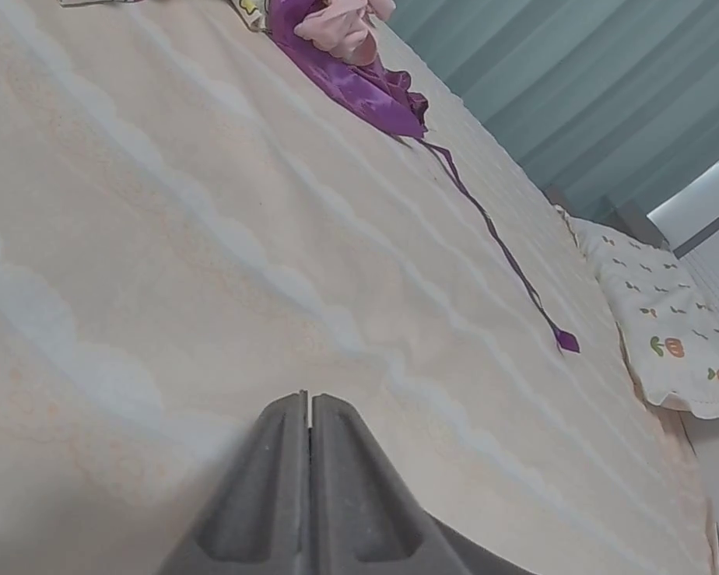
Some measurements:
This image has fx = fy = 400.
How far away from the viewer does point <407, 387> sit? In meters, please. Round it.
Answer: Around 0.19 meters.
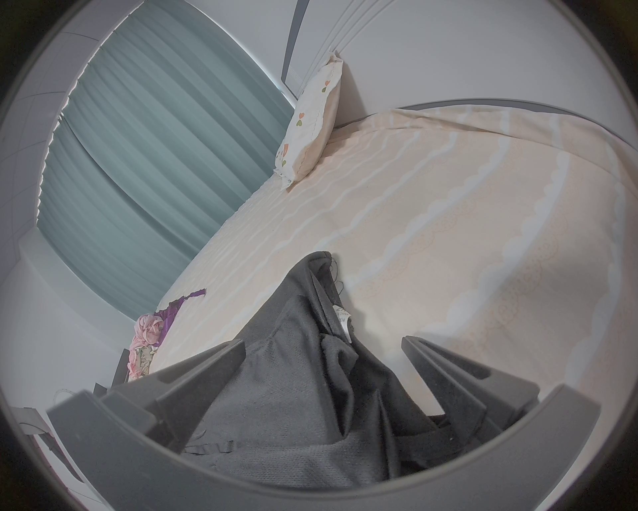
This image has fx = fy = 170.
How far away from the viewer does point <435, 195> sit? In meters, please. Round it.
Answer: Around 0.15 meters.
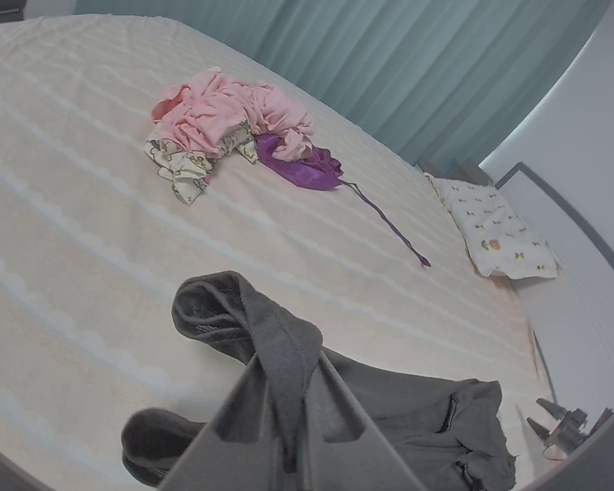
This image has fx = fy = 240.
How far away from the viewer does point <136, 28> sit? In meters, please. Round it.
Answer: Around 0.53 meters.
